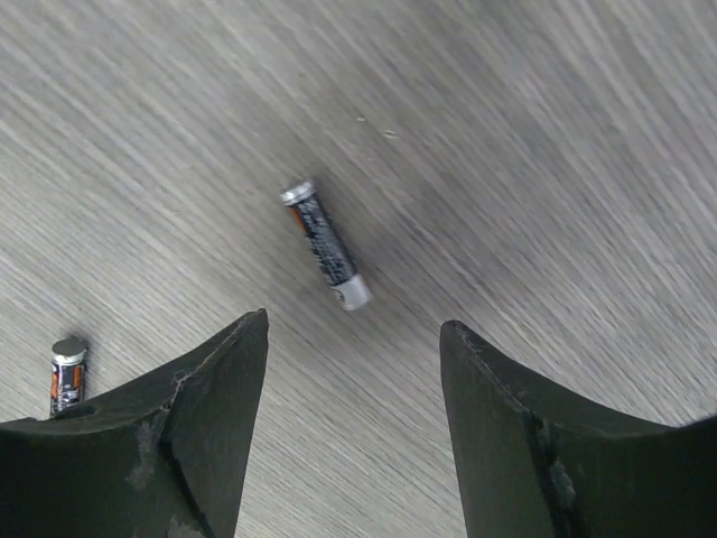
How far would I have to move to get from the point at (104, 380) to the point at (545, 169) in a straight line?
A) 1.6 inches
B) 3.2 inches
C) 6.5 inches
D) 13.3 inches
C) 6.5 inches

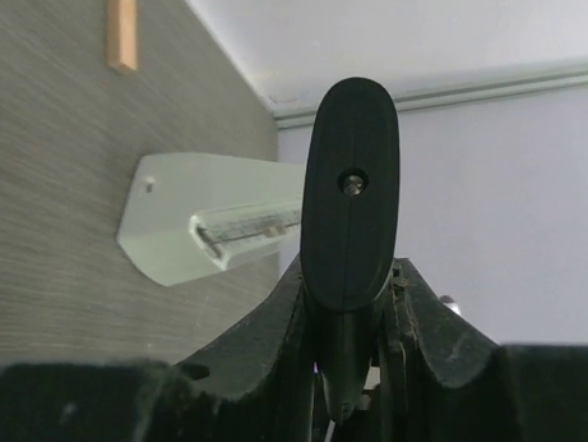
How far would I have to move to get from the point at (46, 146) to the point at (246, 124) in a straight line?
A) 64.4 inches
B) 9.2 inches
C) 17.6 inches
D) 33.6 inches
C) 17.6 inches

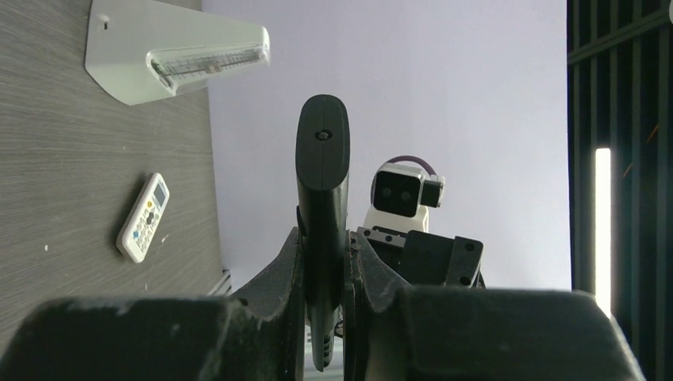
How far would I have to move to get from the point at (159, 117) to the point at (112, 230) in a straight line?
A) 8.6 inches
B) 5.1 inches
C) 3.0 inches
A) 8.6 inches

